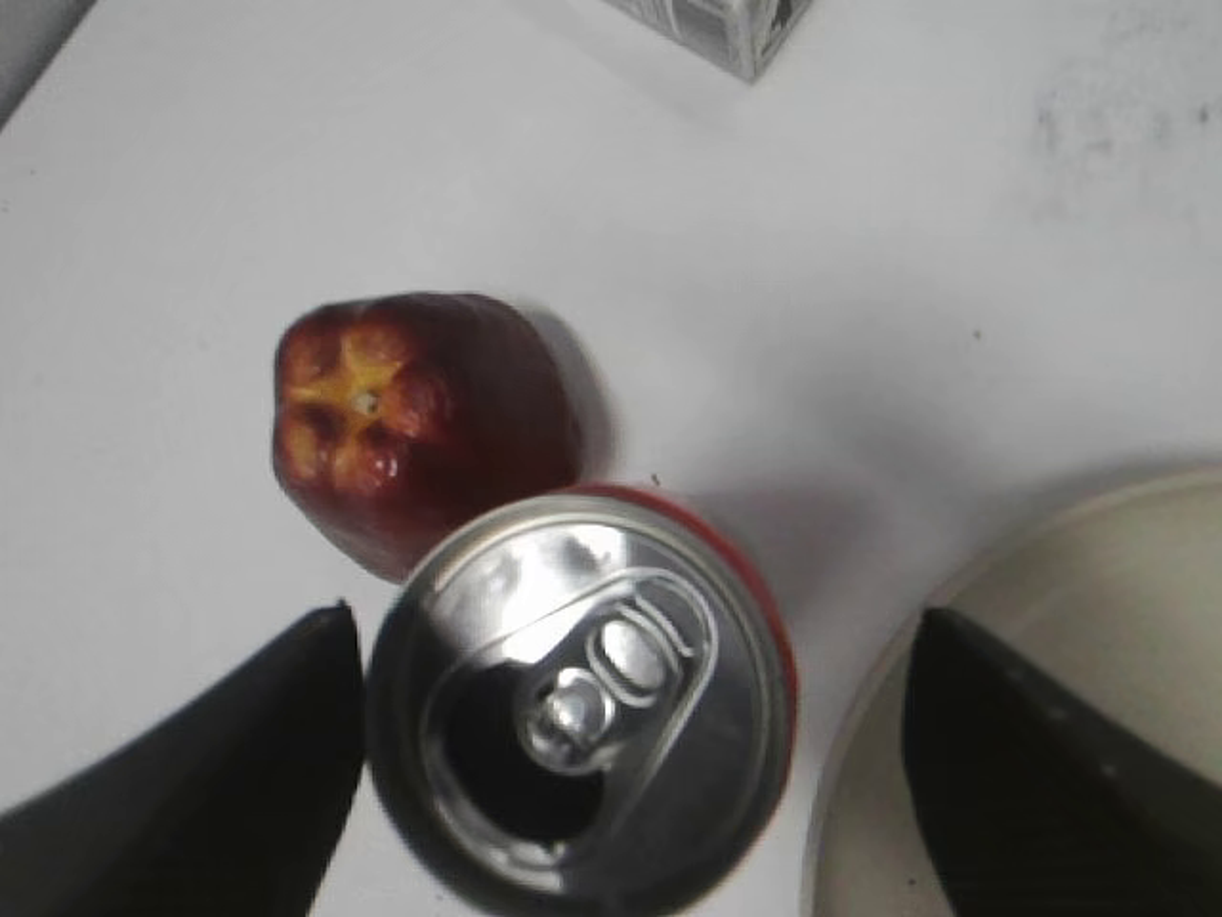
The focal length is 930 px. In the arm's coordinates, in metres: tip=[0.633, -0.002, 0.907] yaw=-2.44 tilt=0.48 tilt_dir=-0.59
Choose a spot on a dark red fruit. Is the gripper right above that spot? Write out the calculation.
Dark red fruit: at (421, 428)
Going straight down, the gripper lands at: (691, 608)
Offset right in the image ≈ -0.052 m
Offset up in the image ≈ 0.040 m
Image right, in the arm's axes = (cos(yaw), sin(yaw)) = (cos(-2.44), sin(-2.44)) = (-0.764, -0.645)
Image up, in the arm's axes = (-sin(yaw), cos(yaw)) = (0.645, -0.764)
Move = offset right * image right + offset up * image up = -0.052 * (-0.764, -0.645) + 0.040 * (0.645, -0.764) = (0.066, 0.003) m
Target = tip + move = (0.633, -0.002) + (0.066, 0.003) = (0.699, 0.001) m
Length of the move = sqrt(0.066^2 + 0.003^2) = 0.066 m
Lined up (within 0.02 m)? 0.066 >= 0.02, so no
